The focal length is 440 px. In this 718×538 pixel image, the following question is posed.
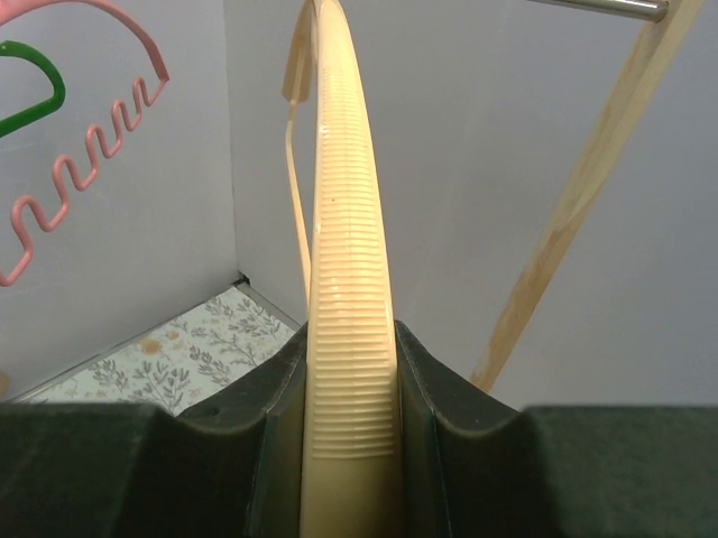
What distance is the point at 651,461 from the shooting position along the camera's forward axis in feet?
0.102

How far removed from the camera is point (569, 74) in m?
0.385

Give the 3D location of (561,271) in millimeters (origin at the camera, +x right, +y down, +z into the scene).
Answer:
(212, -2, 460)

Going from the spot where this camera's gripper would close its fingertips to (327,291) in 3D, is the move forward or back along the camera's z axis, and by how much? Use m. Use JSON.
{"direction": "back", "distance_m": 0.044}

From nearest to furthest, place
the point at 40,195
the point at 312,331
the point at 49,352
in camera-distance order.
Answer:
the point at 312,331
the point at 40,195
the point at 49,352

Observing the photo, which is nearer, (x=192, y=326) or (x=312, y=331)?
(x=312, y=331)

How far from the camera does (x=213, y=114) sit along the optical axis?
664 millimetres

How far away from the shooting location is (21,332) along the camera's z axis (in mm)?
599

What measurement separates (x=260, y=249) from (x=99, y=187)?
0.277m

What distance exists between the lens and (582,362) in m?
0.484

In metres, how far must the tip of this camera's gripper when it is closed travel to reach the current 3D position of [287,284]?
0.649

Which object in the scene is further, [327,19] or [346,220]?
[327,19]

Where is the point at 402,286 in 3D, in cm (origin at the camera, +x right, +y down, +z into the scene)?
(5.9, 1.7, 61.5)

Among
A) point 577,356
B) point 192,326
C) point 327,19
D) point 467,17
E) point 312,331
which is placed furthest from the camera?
point 192,326

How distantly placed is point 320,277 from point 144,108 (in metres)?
0.588

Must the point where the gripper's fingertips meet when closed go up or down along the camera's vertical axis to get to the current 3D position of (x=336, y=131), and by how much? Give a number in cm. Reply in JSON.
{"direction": "up", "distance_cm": 5.9}

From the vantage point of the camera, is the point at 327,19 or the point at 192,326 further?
the point at 192,326

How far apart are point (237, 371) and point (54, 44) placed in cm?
47.6

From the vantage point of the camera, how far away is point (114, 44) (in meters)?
0.515

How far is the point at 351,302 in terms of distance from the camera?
0.345 feet

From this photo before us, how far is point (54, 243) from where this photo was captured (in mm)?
576

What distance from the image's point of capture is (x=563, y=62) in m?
0.383

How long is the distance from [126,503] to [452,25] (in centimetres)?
48.8

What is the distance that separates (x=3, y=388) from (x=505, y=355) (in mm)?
664

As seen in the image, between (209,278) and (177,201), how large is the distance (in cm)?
18.7

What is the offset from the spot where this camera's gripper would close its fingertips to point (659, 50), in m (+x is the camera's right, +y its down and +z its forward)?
(0.164, -0.140, 0.087)

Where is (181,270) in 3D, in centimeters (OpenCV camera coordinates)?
(-31.2, -0.6, 76.9)
